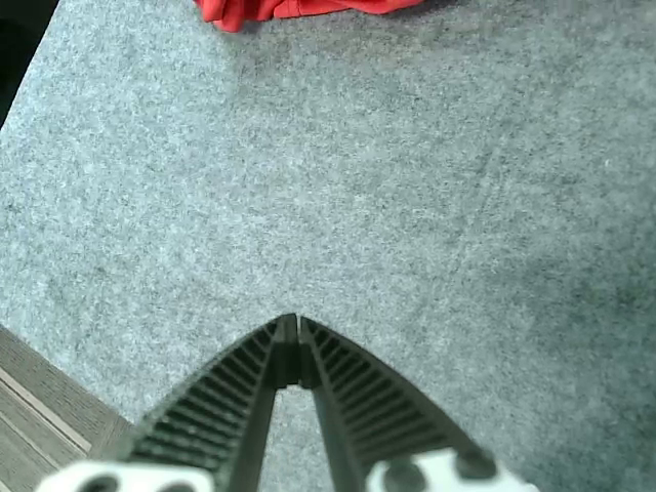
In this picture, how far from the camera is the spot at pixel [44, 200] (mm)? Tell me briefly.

The spot at pixel [44, 200] lies at roughly 361 mm from the camera.

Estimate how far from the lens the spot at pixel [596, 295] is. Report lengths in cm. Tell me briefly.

Looking through the camera, the spot at pixel [596, 295] is about 23.2 cm away.

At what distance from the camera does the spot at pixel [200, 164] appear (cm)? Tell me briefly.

From where the picture was taken, the spot at pixel [200, 164] is about 32.0 cm away.

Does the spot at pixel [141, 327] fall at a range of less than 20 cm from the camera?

no

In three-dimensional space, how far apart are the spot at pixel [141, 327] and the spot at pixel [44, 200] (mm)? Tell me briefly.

Going straight from the spot at pixel [141, 327] to the spot at pixel [44, 200] covers 138 mm.

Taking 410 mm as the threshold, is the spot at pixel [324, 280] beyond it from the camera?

no

